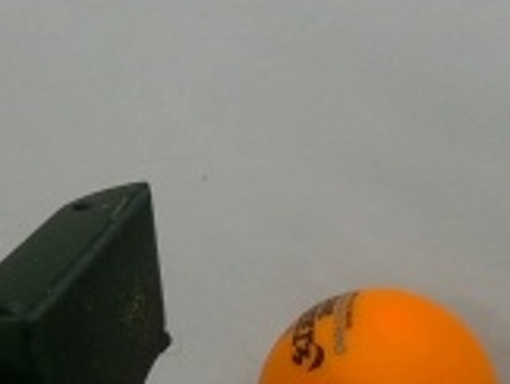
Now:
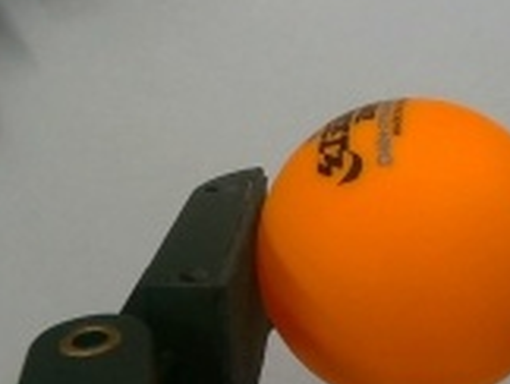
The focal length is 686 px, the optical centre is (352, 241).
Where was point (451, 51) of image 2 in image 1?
out of view
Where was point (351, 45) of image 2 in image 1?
out of view
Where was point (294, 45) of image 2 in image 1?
out of view
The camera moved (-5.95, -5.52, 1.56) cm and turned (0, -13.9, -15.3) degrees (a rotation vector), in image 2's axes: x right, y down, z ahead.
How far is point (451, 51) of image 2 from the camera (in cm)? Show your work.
Match in image 1: out of view, so can't triangulate
Depth ≈ 23.4 cm
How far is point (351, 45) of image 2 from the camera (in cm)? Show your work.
Match in image 1: out of view, so can't triangulate
Depth ≈ 24.4 cm
